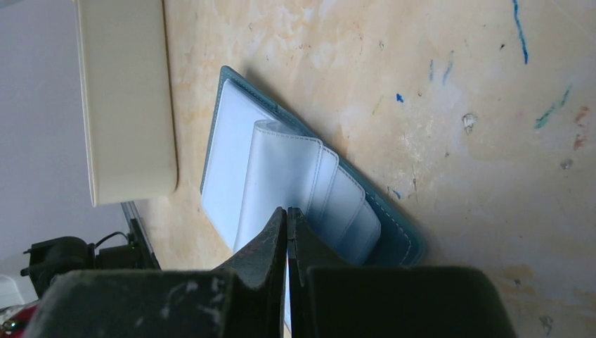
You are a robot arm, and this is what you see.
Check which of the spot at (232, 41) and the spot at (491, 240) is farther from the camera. The spot at (232, 41)
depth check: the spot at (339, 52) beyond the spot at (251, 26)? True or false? False
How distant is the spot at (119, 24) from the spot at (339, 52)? Approximately 28.9 centimetres
